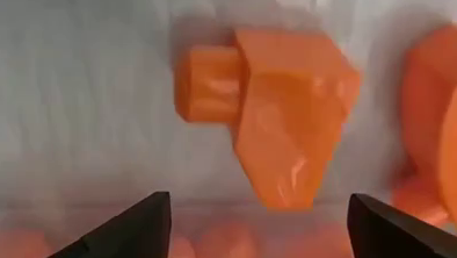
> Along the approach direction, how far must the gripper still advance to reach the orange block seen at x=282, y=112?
28 mm.
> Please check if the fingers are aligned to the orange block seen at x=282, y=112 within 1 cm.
No.
